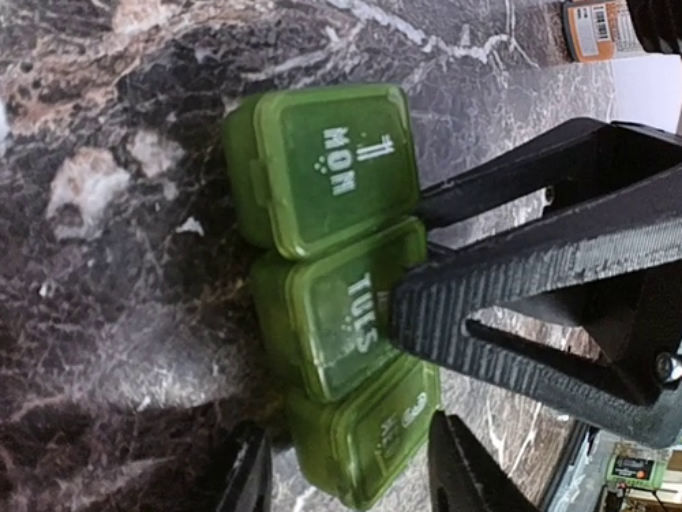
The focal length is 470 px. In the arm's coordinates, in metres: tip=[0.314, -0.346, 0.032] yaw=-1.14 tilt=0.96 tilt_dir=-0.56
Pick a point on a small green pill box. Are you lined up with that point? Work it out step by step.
Small green pill box: pixel (321, 317)
Where the gripper would land, going straight down: (350, 438)
Error right in the picture ~ -0.014 m
Error up in the picture ~ 0.031 m
Picture right, in the arm's axes = (cos(yaw), sin(yaw)) = (cos(-1.14), sin(-1.14)) = (0.418, -0.909)
Picture up, in the arm's axes = (-sin(yaw), cos(yaw)) = (0.909, 0.418)
Move = error right * picture right + error up * picture up = -0.014 * (0.418, -0.909) + 0.031 * (0.909, 0.418) = (0.022, 0.026) m
Goal = tip + move = (0.314, -0.346) + (0.022, 0.026) = (0.336, -0.320) m
Distance to move = sqrt(0.022**2 + 0.026**2) = 0.034 m
Lined up (within 0.02 m)? 0.034 >= 0.02, so no
